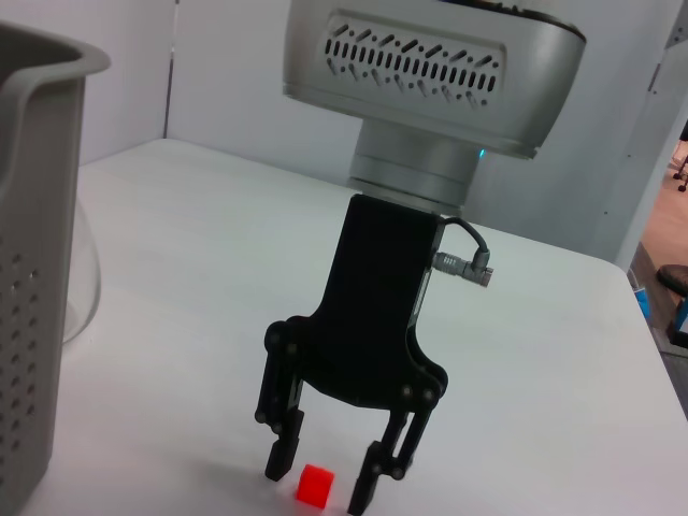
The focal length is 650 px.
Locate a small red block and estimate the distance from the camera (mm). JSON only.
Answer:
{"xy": [314, 487], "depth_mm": 319}

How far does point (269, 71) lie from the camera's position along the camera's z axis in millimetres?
777

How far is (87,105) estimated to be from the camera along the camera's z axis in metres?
0.652

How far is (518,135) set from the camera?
22.3 cm

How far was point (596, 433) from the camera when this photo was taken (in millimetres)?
424

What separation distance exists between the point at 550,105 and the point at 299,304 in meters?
0.306

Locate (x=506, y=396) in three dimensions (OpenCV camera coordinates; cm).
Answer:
(11.4, 9.0, 44.3)

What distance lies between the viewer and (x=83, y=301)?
43.5 cm

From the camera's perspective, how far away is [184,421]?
13.93 inches

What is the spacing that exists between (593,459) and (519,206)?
0.446m

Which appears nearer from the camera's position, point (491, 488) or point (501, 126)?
point (501, 126)

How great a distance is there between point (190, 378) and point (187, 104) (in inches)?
19.76

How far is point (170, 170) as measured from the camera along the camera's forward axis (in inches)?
28.32

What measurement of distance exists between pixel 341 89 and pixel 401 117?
0.023 metres

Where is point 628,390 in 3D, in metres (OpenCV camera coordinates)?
(0.213, 0.094, 0.484)

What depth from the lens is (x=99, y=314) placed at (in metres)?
0.432

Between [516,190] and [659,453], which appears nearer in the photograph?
[659,453]

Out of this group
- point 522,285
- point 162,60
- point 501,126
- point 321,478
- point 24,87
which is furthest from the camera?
point 162,60
